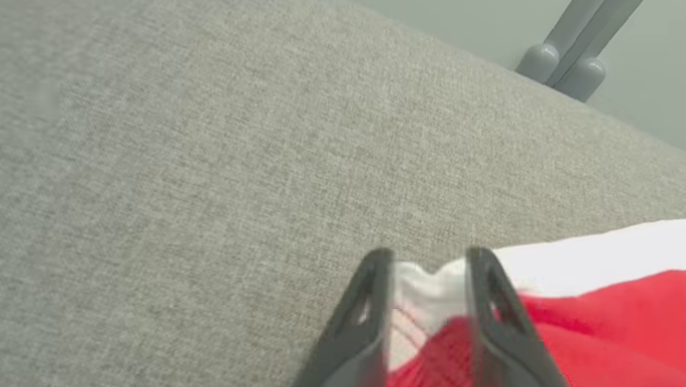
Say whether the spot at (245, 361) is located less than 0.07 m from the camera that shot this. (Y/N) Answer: N
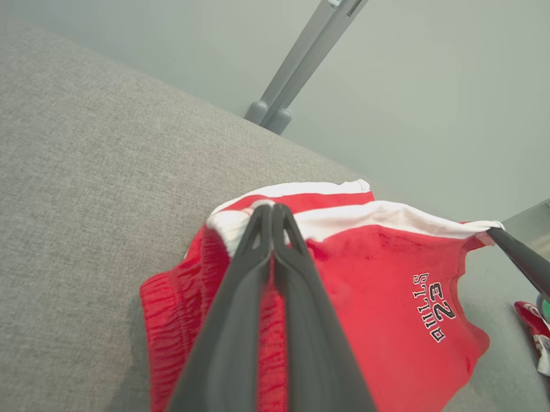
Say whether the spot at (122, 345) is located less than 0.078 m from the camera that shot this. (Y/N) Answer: N
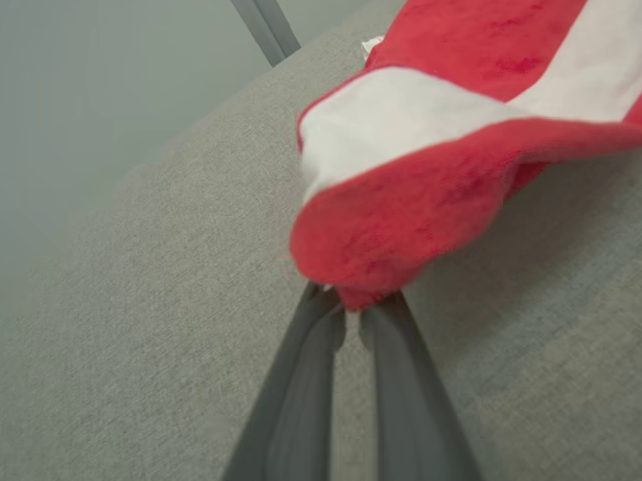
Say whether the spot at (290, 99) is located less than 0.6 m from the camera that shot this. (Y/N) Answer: Y
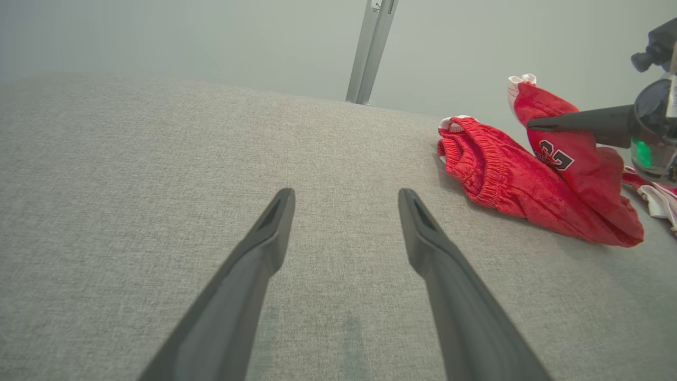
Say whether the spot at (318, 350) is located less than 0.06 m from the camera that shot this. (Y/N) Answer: N
